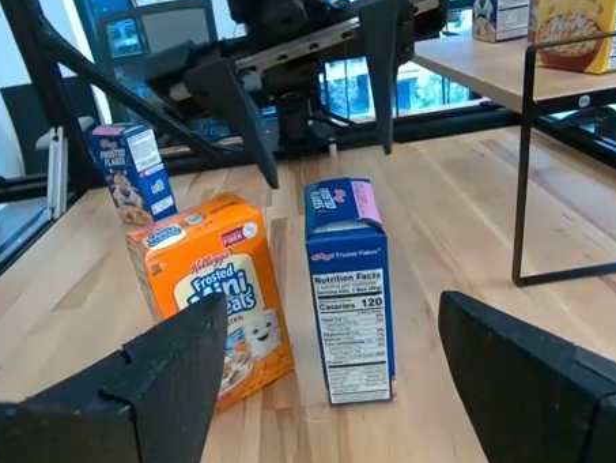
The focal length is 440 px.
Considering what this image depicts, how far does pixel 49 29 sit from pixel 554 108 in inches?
26.73

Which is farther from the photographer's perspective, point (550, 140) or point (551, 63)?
point (550, 140)

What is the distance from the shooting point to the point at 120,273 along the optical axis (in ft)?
1.545

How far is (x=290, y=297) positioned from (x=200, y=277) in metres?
0.150

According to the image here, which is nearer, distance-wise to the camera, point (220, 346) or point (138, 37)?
point (220, 346)

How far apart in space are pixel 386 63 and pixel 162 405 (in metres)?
0.219

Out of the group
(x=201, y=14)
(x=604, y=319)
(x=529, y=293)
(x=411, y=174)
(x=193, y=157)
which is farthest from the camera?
(x=201, y=14)

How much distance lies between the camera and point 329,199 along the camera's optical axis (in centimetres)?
24.9

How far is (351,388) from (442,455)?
0.061 metres

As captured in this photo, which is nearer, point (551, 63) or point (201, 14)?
point (551, 63)

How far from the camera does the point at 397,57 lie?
26.8 cm

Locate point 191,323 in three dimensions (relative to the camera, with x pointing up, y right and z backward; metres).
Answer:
(-0.018, -0.023, -0.086)

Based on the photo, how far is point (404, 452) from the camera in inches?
9.67

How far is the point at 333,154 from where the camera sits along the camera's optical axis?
2.344 feet

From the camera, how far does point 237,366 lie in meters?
0.280

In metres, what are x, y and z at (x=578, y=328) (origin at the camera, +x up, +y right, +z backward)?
(-0.068, 0.188, -0.310)

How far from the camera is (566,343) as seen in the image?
0.076m

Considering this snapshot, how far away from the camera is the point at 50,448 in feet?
0.141

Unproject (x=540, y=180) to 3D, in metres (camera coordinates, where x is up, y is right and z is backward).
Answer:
(0.060, 0.275, -0.529)

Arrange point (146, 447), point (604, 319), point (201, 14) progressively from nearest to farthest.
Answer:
point (146, 447)
point (604, 319)
point (201, 14)

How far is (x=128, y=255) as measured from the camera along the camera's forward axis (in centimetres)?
50.4

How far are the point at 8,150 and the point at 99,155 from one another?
11.854 ft
